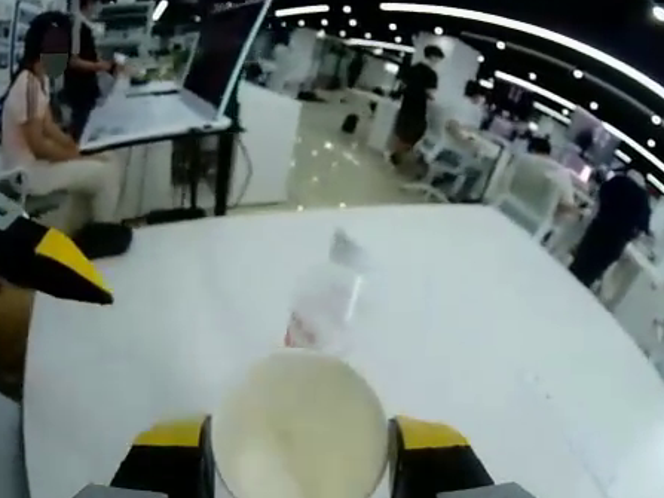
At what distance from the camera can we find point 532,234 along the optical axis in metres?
2.06

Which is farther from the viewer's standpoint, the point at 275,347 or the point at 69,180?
the point at 69,180

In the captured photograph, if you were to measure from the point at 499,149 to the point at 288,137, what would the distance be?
8.030 feet

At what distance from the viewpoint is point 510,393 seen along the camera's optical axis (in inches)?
13.38

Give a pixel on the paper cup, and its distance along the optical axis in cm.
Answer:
[300, 437], 10.5 cm

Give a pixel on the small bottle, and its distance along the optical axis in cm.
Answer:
[327, 296], 20.7 cm

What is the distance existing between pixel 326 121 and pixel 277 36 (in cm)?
173.1

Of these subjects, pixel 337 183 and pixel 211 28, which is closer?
pixel 211 28

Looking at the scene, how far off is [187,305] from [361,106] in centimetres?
491.7

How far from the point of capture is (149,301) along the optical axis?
0.32 metres

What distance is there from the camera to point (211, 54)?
546mm

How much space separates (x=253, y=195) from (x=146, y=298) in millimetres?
1887

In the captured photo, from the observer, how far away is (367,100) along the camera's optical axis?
4.51m

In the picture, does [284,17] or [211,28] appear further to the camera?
[284,17]

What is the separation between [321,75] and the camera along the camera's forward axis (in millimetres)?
4731

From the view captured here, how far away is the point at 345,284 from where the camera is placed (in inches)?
8.02

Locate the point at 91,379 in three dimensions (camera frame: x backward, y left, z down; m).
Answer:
(-0.216, 0.228, 0.120)

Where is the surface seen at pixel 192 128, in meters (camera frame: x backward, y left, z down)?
(-0.466, 0.227, -0.208)

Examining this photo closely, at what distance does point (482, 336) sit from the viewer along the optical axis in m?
0.42
